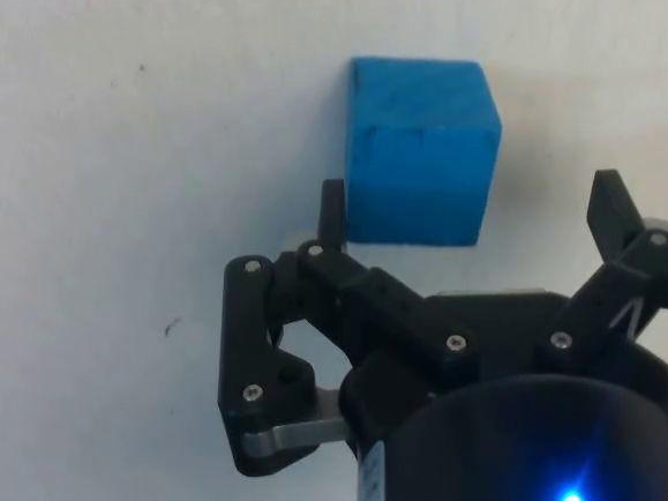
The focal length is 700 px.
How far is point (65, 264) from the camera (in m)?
0.328
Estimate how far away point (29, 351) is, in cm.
36.7
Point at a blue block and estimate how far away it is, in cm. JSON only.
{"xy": [423, 133], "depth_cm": 22.7}
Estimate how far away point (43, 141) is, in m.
0.285
